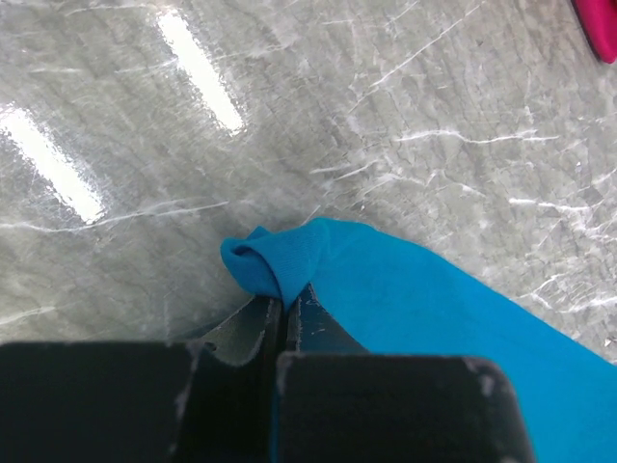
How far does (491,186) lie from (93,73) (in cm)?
24.0

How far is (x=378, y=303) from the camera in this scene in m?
0.234

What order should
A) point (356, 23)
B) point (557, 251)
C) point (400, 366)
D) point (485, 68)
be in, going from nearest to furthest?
point (400, 366) → point (356, 23) → point (485, 68) → point (557, 251)

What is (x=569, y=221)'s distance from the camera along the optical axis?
0.287 metres

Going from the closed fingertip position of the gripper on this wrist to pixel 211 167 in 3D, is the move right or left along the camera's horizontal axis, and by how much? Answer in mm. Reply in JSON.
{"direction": "left", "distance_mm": 43}

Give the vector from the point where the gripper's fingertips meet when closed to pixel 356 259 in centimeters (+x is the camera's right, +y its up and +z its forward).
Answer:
(3.5, 0.2, 7.6)

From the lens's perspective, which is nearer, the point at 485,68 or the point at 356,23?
the point at 356,23

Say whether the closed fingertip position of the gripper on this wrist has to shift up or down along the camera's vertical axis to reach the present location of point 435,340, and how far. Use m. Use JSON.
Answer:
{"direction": "down", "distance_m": 0.054}

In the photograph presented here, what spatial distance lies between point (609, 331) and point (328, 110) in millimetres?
333

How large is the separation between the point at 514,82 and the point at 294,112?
0.150 metres

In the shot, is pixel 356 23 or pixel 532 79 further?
pixel 532 79

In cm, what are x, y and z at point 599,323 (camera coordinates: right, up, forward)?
(25.9, -7.9, 33.0)

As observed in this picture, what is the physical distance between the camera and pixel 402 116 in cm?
22.0

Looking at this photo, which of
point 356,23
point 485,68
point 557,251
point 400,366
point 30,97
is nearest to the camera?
point 400,366

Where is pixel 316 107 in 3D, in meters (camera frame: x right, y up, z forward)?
(0.005, 0.068, 0.202)

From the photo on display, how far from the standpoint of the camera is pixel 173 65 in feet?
0.576

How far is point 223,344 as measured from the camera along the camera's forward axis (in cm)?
7.6

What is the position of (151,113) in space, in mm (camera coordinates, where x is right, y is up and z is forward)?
(-73, 57, 177)

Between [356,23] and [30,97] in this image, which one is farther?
[356,23]

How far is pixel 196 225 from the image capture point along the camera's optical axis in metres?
0.196

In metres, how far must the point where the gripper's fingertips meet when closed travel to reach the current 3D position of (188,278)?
0.078

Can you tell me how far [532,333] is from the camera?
27.7 cm

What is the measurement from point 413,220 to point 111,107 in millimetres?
178

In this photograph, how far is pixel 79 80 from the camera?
0.165 metres

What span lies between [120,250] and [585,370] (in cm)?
34.0

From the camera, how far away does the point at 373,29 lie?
0.664 ft

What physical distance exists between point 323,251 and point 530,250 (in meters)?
0.173
